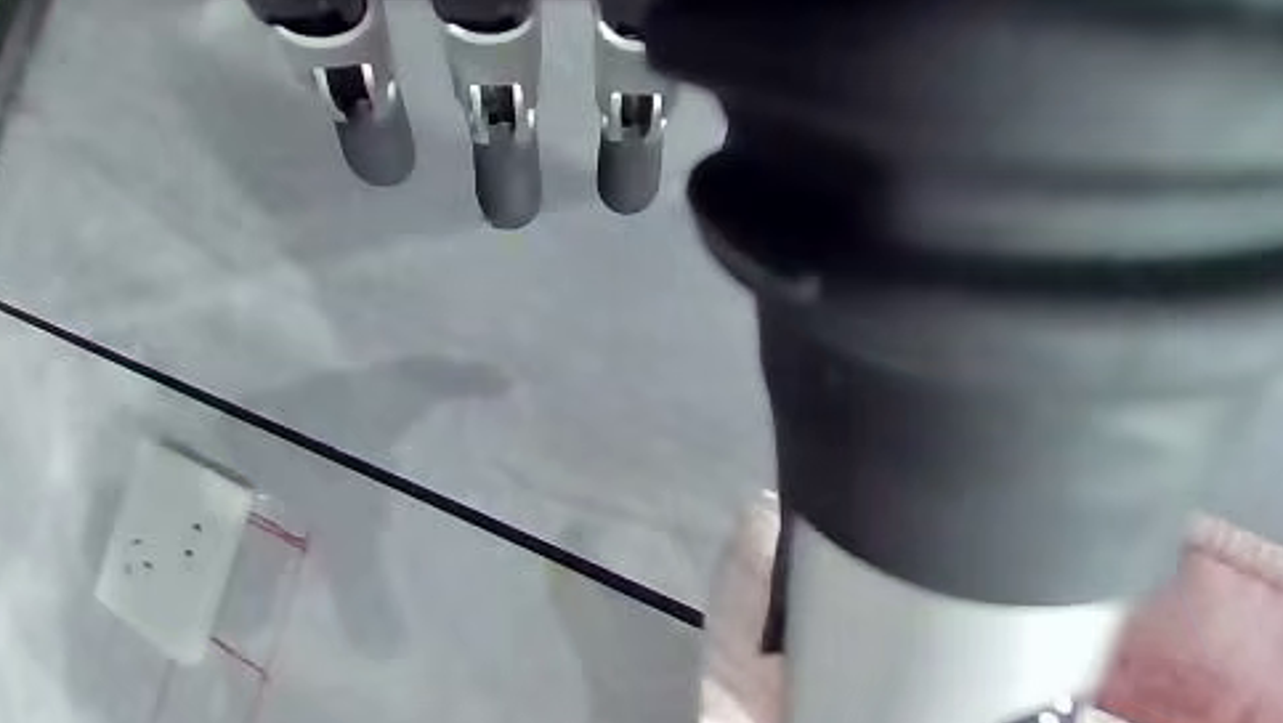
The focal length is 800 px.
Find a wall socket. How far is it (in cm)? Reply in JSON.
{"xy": [171, 551], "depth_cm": 37.0}
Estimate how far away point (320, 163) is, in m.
0.364
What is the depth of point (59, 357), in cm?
43.8
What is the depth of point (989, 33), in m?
0.051
